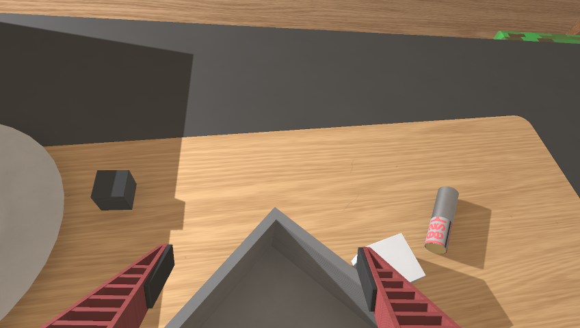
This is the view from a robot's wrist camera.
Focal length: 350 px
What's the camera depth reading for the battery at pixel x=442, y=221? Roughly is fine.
35 cm.
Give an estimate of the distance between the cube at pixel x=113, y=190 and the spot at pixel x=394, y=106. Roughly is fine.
34 cm.
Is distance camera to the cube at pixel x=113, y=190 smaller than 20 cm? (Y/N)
N.
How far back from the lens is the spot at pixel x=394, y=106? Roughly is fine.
45 cm.
